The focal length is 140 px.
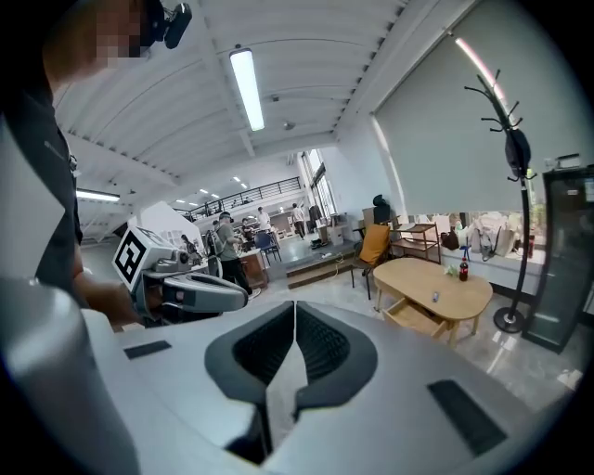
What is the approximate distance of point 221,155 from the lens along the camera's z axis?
8.061 ft

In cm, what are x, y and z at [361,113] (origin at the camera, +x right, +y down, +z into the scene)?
(109.0, -207.1, 184.6)

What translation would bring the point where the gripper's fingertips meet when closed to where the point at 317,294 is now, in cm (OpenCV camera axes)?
(29.9, 83.5, 184.8)

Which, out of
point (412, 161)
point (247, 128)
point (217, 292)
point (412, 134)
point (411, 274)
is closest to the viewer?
point (217, 292)

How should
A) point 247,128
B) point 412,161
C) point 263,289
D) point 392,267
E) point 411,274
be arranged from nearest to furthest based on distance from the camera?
point 411,274 → point 392,267 → point 412,161 → point 247,128 → point 263,289

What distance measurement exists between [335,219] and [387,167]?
5.527 feet

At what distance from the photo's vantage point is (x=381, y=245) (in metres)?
1.511

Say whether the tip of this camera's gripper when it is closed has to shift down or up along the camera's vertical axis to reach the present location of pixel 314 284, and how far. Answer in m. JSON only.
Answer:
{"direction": "down", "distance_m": 0.798}

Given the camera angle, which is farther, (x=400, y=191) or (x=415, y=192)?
(x=400, y=191)

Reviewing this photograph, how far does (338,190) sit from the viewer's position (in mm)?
3783

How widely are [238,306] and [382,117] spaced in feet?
9.389

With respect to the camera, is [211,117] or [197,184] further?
[197,184]

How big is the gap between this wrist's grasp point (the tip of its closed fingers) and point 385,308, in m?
1.648

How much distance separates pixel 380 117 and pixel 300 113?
136.0cm

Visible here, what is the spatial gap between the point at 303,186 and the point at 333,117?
2373mm

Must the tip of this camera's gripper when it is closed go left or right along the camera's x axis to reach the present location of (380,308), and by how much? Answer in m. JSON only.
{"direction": "right", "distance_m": 0.891}

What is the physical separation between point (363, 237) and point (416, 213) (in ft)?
3.238

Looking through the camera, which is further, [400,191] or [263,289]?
[263,289]

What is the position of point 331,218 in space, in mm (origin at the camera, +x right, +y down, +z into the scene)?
(818, -379, 3327)

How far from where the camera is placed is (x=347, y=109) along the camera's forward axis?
200.6cm

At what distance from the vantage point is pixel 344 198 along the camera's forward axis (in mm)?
3576

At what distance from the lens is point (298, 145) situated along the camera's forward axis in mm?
2758

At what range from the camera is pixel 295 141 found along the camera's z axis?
274.2 cm

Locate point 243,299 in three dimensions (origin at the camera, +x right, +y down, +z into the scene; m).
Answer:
(-0.069, 0.083, 0.164)

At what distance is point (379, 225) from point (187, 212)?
5481mm

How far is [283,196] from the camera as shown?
4309 millimetres

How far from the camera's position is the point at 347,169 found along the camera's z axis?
116.53 inches
